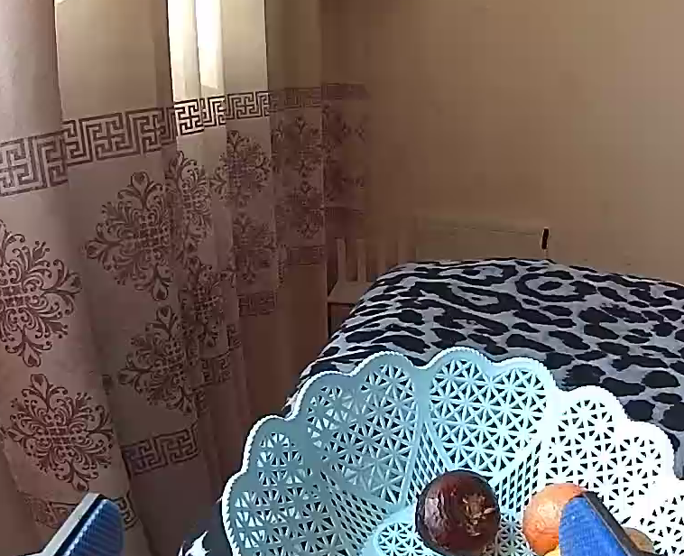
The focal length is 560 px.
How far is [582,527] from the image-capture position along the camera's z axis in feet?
0.32

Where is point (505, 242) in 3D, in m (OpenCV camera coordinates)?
(0.513, -0.119, 1.699)

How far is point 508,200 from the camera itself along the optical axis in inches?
65.43

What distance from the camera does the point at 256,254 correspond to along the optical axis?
1.10 meters

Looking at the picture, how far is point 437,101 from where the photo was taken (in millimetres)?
1623

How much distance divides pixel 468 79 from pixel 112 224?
4.250 ft

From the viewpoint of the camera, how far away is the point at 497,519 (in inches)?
9.21

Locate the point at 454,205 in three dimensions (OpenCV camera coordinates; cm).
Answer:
(35.1, -23.2, 171.8)

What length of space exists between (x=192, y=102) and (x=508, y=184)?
1.15 m

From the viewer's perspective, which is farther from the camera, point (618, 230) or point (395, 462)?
point (618, 230)

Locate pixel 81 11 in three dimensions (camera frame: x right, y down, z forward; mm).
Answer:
(-270, -290, 494)

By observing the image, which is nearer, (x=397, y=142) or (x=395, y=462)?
(x=395, y=462)

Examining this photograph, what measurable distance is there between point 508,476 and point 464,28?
1.54 metres

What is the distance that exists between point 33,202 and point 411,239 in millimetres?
1433

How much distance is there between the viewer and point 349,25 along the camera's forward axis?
5.239ft

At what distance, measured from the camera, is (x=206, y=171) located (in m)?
0.85

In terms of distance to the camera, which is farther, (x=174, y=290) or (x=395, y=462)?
(x=174, y=290)

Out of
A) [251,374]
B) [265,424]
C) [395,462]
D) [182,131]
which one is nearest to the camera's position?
[265,424]

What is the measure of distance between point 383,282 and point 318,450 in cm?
31.3

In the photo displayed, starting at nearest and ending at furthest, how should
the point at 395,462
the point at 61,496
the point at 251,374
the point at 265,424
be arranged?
the point at 265,424 < the point at 395,462 < the point at 61,496 < the point at 251,374

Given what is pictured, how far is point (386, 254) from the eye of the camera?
182.4cm

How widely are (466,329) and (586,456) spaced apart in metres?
0.18

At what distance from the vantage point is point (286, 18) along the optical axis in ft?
3.77
